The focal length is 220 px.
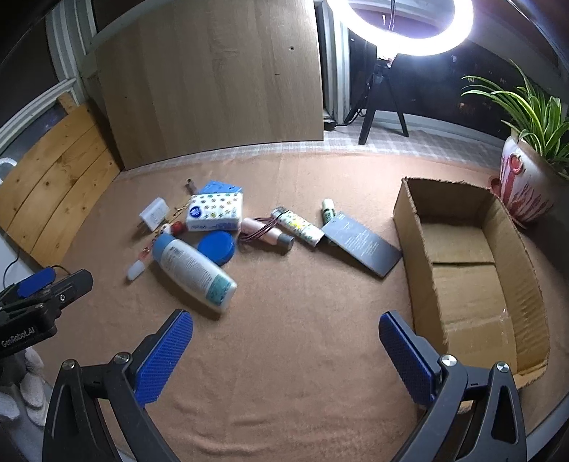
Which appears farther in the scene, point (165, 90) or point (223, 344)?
point (165, 90)

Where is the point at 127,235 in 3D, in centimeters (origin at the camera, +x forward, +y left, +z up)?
(33.8, 28.9, -0.4)

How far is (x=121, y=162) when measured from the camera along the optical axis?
535 mm

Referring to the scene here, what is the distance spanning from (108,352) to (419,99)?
0.847 metres

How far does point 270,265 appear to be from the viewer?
10.41 inches

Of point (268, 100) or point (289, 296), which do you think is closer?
point (289, 296)

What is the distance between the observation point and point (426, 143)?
428mm

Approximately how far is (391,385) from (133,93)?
2.373 feet

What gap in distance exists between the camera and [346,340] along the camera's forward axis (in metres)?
0.197

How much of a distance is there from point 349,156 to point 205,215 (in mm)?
280

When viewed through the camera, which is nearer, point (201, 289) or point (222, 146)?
point (201, 289)

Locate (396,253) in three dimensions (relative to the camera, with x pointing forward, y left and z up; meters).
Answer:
(0.251, -0.138, -0.026)

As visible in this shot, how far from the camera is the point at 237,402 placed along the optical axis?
0.543ft

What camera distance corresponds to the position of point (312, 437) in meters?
0.136

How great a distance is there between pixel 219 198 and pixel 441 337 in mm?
308

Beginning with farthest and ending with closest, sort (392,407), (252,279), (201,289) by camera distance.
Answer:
(252,279), (201,289), (392,407)

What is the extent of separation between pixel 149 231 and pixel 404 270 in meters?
0.389

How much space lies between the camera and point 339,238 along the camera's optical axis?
261 millimetres

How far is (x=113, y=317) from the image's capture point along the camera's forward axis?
23.4cm

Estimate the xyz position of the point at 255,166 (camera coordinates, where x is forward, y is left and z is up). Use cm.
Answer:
(40.5, 5.3, 12.2)

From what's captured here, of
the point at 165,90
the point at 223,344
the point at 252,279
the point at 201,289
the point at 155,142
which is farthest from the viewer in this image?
the point at 155,142

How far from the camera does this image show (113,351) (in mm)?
202

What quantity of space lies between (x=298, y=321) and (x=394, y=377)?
11.8 cm
